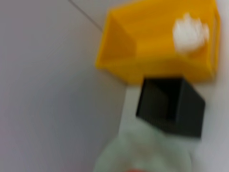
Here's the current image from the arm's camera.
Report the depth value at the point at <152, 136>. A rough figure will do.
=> Roughly 0.43 m
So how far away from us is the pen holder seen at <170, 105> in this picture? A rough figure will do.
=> Roughly 0.45 m
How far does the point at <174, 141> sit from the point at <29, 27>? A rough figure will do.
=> Roughly 0.33 m
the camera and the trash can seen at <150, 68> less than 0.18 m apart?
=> No
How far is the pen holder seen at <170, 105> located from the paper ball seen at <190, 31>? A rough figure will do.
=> Roughly 0.15 m
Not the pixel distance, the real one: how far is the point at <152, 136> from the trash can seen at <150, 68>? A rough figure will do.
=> Roughly 0.14 m
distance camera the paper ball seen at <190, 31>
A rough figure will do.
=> Roughly 0.43 m
